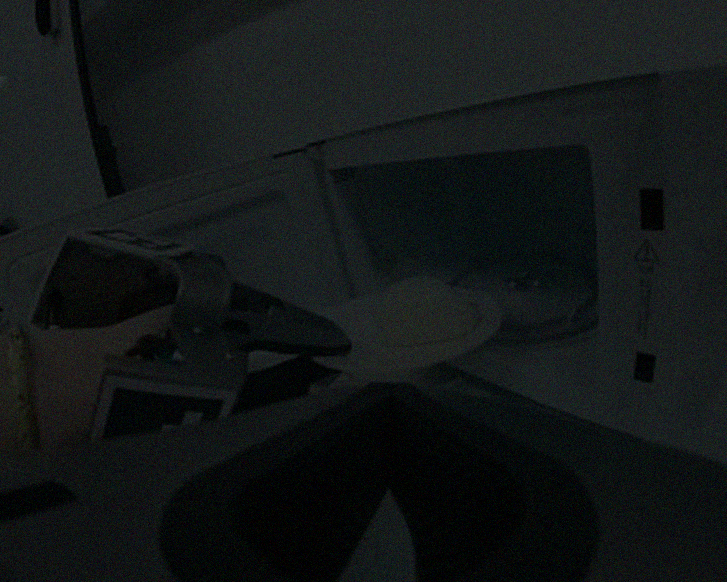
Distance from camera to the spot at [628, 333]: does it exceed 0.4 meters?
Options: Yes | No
No
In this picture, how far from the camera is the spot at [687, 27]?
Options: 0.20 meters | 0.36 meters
0.36 meters
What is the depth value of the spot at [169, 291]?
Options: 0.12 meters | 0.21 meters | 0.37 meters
0.21 meters
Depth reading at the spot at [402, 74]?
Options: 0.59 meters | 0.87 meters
0.59 meters
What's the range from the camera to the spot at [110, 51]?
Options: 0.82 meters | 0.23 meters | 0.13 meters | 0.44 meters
0.82 meters
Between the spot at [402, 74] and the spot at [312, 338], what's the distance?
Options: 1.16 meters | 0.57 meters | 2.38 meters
0.57 meters
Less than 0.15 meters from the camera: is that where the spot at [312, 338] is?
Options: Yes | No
No
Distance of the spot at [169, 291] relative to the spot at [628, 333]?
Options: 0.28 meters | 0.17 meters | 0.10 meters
0.28 meters
